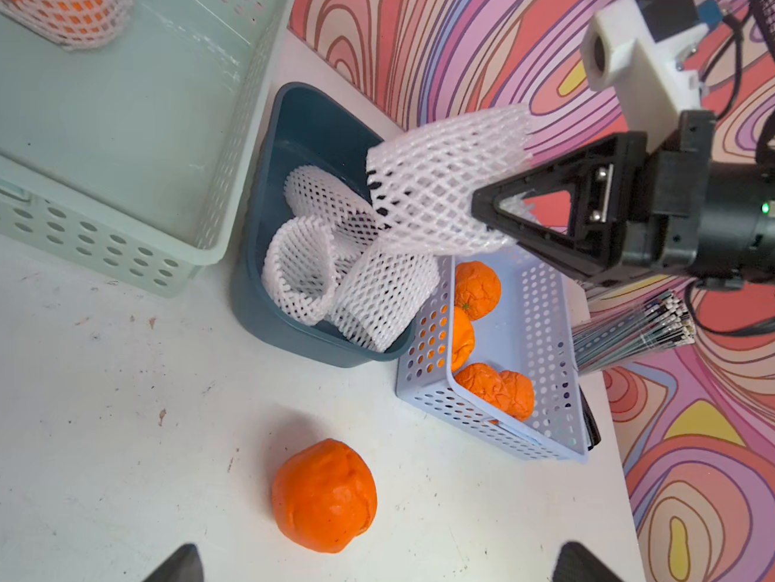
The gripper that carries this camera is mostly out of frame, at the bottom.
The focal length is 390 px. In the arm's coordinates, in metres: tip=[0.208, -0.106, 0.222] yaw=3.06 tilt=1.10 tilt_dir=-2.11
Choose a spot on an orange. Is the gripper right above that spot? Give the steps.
Orange: pixel (324, 490)
Spot straight below the gripper: (148, 558)
Error right in the picture ≈ 0.083 m
Error up in the picture ≈ 0.038 m
Picture right, in the arm's axes = (cos(yaw), sin(yaw)) = (cos(3.06), sin(3.06)) = (-0.997, 0.082)
Picture up, in the arm's axes = (-sin(yaw), cos(yaw)) = (-0.082, -0.997)
Move = error right * picture right + error up * picture up = 0.083 * (-0.997, 0.082) + 0.038 * (-0.082, -0.997) = (-0.086, -0.031) m
New position = tip + move = (0.208, -0.106) + (-0.086, -0.031) = (0.122, -0.137) m
Distance to move = sqrt((-0.086)^2 + (-0.031)^2) = 0.091 m
Lined up (within 0.02 m)? 0.091 >= 0.02, so no
